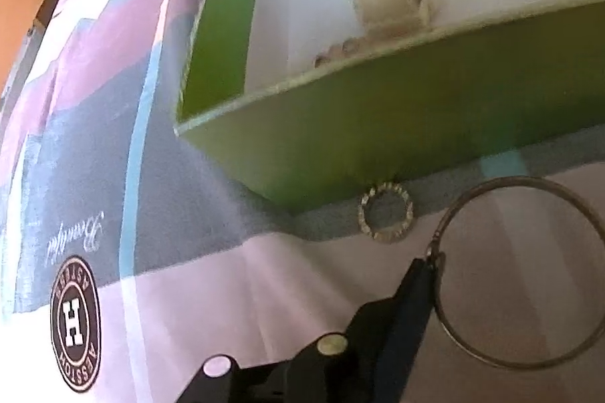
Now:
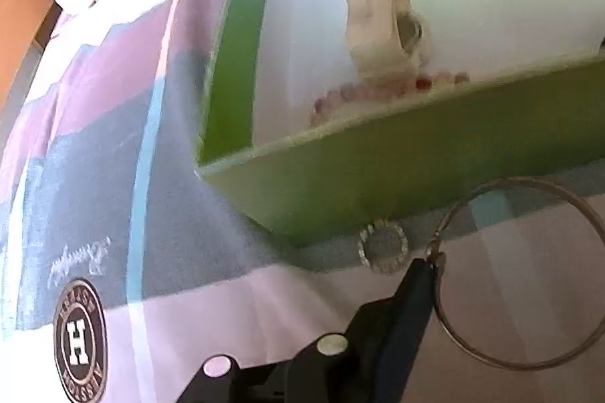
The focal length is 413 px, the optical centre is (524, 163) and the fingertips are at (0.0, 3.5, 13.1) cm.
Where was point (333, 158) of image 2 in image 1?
[328, 108]
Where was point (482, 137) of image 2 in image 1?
[497, 85]
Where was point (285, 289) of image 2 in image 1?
[280, 260]
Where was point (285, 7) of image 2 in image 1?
out of view
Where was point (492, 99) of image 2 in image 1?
[504, 37]
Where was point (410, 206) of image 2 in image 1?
[416, 167]
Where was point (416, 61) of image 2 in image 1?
[425, 12]
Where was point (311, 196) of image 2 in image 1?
[306, 155]
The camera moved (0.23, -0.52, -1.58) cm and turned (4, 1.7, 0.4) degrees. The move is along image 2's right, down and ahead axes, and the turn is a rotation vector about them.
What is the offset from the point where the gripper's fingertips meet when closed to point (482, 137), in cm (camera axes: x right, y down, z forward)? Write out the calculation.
Same point in image 1: (497, 85)
Lens distortion: small
With the camera's turn undone = (497, 85) rotated by (-4, -1.7, -0.4) degrees = (485, 115)
Shift in y = 115 - 137 = -22 px
Pixels from centre = 115 - 163 = -48 px
Depth = (focal length * move down - pixels from centre * move ahead) / shift = (413 * (-0.52) - (-48) * (-1.58)) / (-22) = (-214.76 - 75.84) / (-22) = -290.6 / (-22) = 13.2 cm
Right of the camera = (x - centre x) * depth / focal length = (482 - 524) * 13.2 / 413 = -1.3 cm
Down from the camera = (y - centre y) * depth / focal length = (137 - 163) * 13.2 / 413 = -0.8 cm
From the fingertips = (right, down, depth) - fingertips = (-1.3, -0.8, 13.2) - (0.0, 3.5, 13.1) = (-1.3, -4.3, 0.1) cm
Is that point where the fingertips would close? no
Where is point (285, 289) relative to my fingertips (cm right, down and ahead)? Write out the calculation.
Same point in image 1: (280, 260)
Lens distortion: too large to triangulate
Depth ~ 14.1 cm
Right of the camera ~ -9.7 cm
Down from the camera ~ 5.1 cm
From the fingertips = (right, down, depth) - fingertips = (-9.7, 5.1, 14.1) - (0.0, 3.5, 13.1) = (-9.7, 1.6, 1.0) cm
Is that point where the fingertips would close? no
